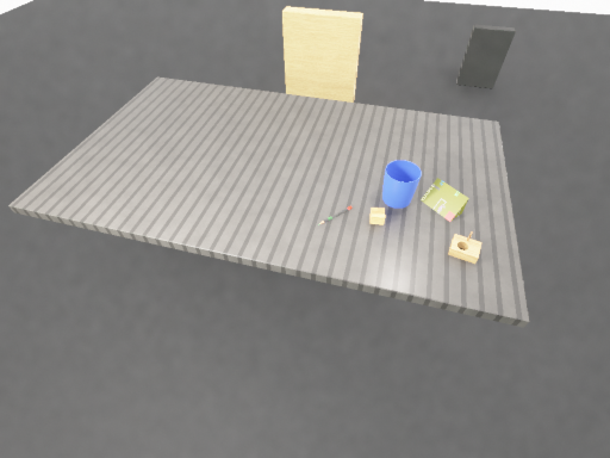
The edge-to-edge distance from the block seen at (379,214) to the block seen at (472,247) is 16.7 cm.
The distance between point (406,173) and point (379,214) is 15.0 cm.
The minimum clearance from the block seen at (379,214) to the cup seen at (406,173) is 3.8 cm.
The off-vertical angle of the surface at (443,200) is 42 degrees.
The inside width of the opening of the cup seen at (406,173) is 8.6 cm.
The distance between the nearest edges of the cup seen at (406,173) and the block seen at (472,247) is 14.4 cm.
